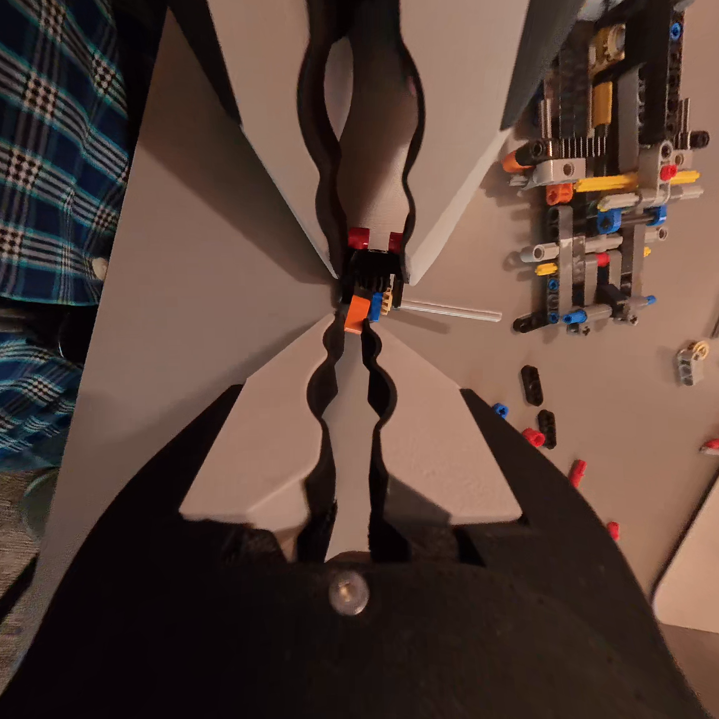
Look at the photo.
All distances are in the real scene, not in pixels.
how far away is the spot at (445,306) from the spot at (268,237)
Answer in a sentence.
A string stretched from the spot at (268,237) to the spot at (445,306) would measure 82 millimeters.
Find the depth of the spot at (401,548). Tell me briefly.
The depth of the spot at (401,548) is 179 millimeters.
what is distance of the spot at (70,50) to the camera
Answer in a sentence.
The camera sees the spot at (70,50) at a depth of 94 millimeters.
